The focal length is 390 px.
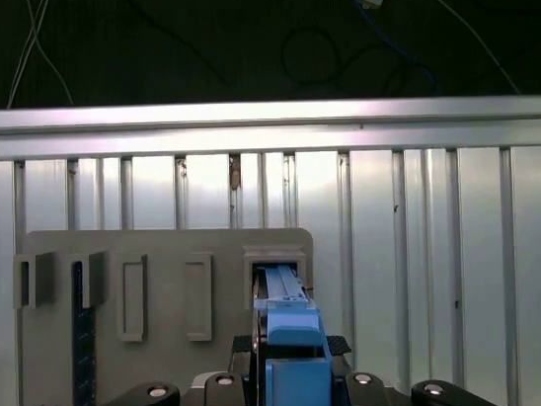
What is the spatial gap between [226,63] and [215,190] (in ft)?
3.032

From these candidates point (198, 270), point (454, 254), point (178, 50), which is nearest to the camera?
point (198, 270)

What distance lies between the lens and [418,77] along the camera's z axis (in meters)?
1.129

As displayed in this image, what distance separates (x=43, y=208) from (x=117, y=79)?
37.40 inches

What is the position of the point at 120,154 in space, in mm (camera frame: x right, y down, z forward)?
(-110, -36, 285)

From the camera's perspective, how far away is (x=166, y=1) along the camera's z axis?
3.675 ft

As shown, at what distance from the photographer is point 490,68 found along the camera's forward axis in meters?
1.134

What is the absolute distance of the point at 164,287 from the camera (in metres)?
0.274

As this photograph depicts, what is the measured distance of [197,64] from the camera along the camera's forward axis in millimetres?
1119

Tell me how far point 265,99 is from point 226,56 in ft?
0.541

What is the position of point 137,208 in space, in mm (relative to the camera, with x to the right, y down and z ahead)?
(-97, 4, 284)

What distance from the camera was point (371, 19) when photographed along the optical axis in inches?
44.26

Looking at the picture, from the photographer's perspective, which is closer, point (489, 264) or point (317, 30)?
point (489, 264)

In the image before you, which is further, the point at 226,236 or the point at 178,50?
the point at 178,50

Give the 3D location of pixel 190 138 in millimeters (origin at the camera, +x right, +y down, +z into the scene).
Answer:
(-59, -47, 286)

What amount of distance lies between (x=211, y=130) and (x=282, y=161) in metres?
0.057

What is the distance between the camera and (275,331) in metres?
0.127

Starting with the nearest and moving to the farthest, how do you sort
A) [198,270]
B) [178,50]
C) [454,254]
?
[198,270], [454,254], [178,50]

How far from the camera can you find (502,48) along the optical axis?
1.135 metres

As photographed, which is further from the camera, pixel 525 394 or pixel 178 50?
pixel 178 50

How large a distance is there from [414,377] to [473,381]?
0.142 feet

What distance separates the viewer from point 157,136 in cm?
28.6

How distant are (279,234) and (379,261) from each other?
0.076 meters
